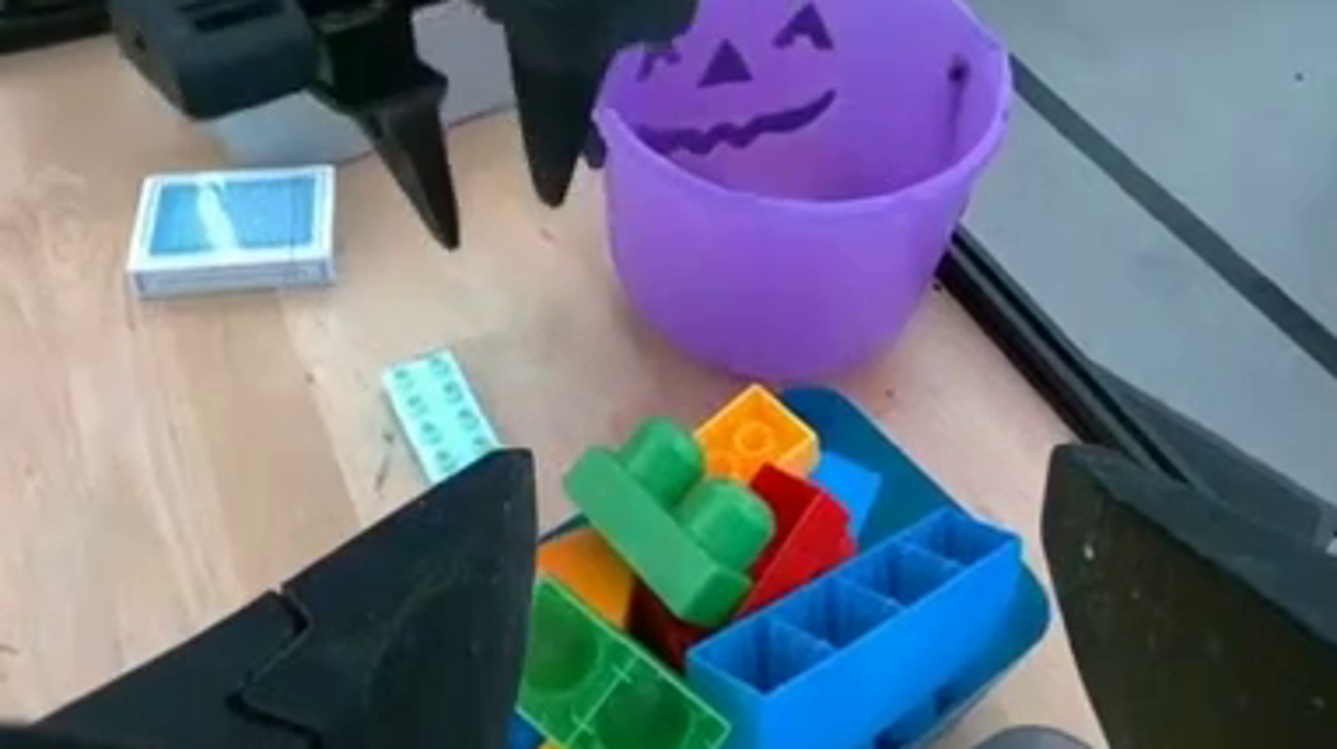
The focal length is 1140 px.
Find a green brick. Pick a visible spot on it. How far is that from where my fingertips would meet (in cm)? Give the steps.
Where the fingertips would meet: at (787, 493), depth ≈ 10.9 cm
Green brick: at (607, 705), depth ≈ 29.8 cm
Ahead = object depth − fingertip depth = 29.8 − 10.9 = 18.9 cm
Right of the fingertips ≈ -2.9 cm
Down from the fingertips ≈ 8.8 cm
Total distance = √(ahead² + right² + down²) = √(18.9² + (-2.9)² + 8.8²) = 21.0 cm
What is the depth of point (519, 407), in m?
0.498
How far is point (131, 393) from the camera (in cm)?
48.6
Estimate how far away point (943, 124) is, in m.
0.521
